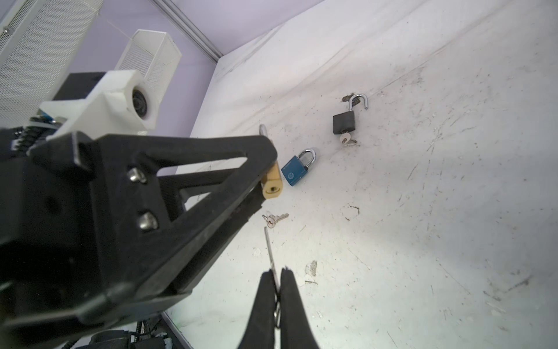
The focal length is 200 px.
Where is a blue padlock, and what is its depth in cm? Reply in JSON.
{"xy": [293, 170], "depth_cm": 32.0}
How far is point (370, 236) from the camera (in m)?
0.234
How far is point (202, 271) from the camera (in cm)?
9.9
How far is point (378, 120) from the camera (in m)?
0.277
